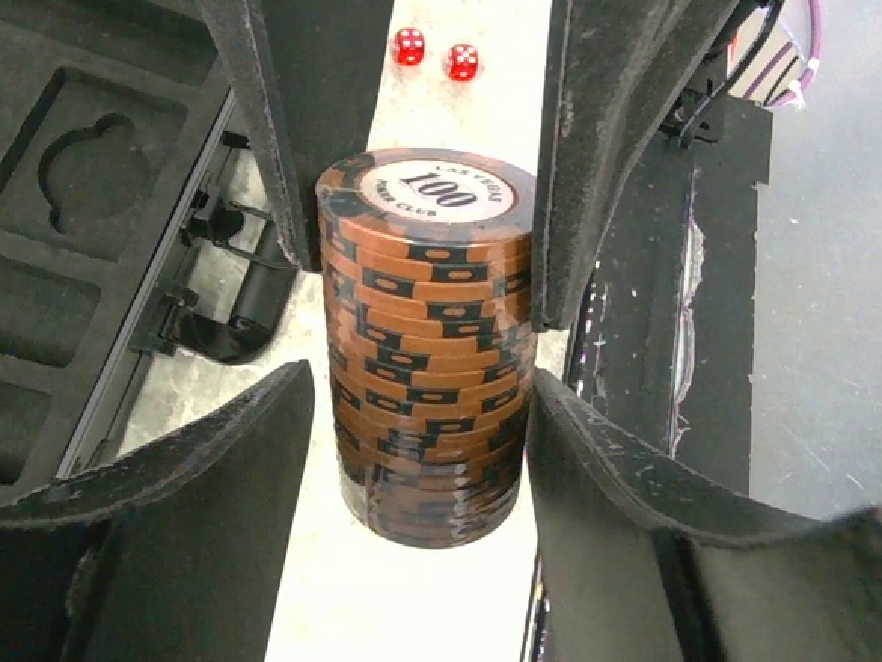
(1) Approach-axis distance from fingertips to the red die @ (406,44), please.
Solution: around 31.6 centimeters
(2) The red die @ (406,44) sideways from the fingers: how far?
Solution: left 2.1 centimeters
